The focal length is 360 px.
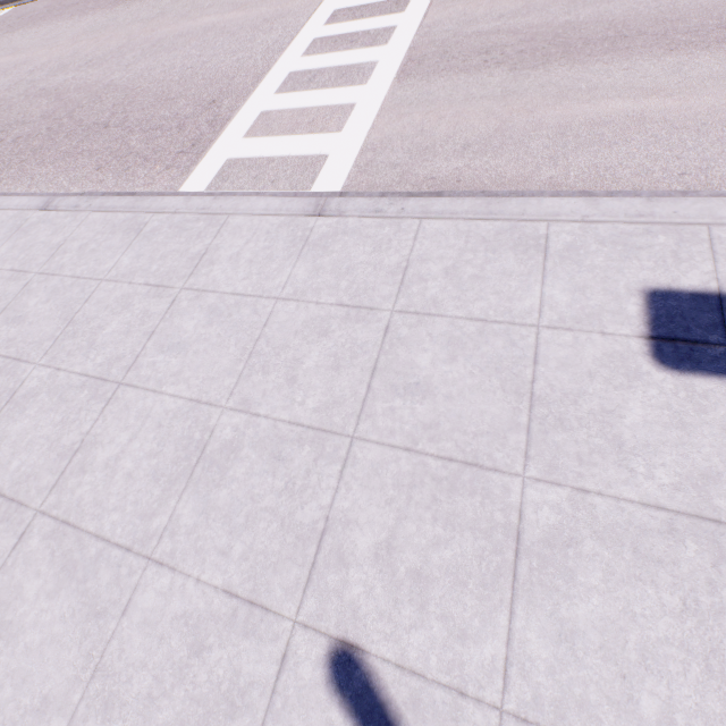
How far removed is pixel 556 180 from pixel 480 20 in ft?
15.6

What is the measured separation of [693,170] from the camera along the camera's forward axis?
3.80 m

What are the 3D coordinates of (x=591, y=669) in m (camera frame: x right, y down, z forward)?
(1.22, 1.63, 1.93)

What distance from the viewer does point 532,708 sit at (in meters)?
1.91

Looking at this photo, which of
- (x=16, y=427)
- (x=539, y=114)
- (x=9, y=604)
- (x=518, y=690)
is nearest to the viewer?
(x=518, y=690)

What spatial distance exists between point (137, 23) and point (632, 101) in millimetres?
14872

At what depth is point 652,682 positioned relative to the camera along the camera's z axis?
6.10 feet

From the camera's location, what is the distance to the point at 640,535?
7.11 ft

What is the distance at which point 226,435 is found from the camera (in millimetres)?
3119

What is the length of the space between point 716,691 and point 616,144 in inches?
196

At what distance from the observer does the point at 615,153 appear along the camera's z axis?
4168 mm

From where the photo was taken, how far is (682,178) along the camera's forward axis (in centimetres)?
378

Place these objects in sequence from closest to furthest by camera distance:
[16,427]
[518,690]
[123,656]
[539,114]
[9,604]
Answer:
[518,690] < [123,656] < [9,604] < [16,427] < [539,114]

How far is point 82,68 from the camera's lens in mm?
10461

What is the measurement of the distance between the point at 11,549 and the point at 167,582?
1556mm

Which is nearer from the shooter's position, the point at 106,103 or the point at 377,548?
the point at 377,548

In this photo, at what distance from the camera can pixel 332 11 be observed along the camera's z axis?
8.39 m

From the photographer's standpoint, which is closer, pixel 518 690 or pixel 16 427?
pixel 518 690

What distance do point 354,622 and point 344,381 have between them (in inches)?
66.8

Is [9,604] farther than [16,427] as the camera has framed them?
No

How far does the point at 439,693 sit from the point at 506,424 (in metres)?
1.65

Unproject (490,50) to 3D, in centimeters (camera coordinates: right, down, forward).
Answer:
(209, -513, 596)

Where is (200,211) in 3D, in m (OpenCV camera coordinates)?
(-2.19, -2.04, 4.89)
